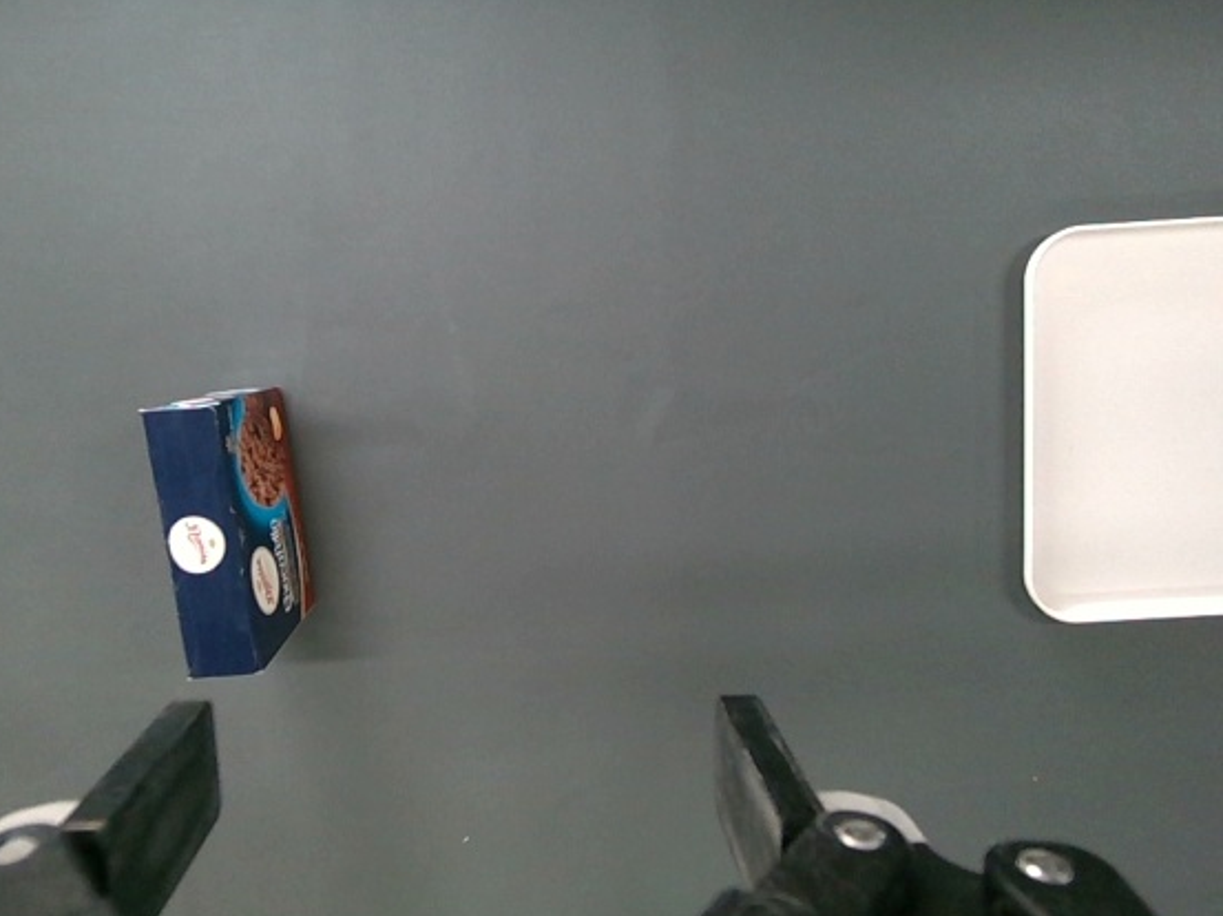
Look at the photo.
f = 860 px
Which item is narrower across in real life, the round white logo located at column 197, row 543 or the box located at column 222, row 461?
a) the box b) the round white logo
b
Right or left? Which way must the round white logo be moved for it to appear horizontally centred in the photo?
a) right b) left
a
